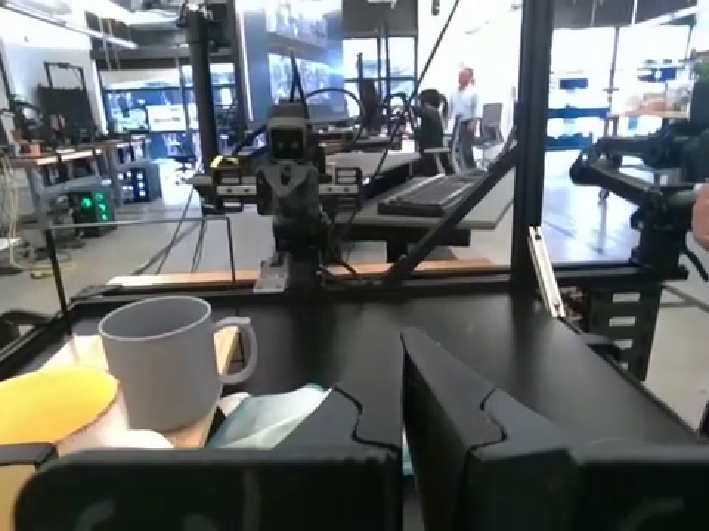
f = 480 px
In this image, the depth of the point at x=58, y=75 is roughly 4.6 meters.
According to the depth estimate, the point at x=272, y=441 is 0.4 meters from the camera.
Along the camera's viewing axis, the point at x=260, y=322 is 0.7 meters out.
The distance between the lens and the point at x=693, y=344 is 2.5 meters.
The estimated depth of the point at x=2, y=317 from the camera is 0.7 meters.
